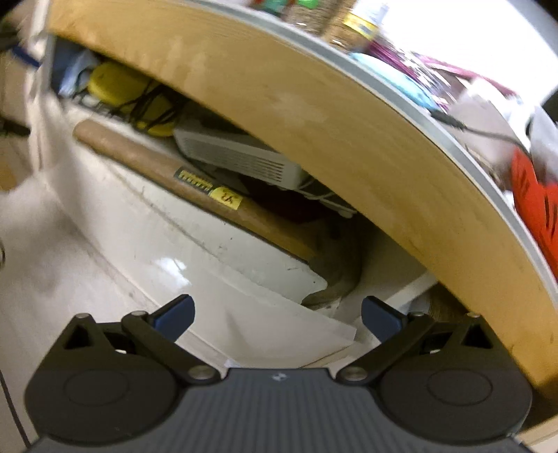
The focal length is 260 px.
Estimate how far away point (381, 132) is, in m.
0.09
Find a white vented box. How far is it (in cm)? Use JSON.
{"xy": [241, 153], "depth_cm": 22.0}
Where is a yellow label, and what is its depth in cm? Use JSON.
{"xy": [221, 194], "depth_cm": 21.9}
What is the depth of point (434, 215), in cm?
9.9
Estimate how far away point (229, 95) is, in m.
0.11
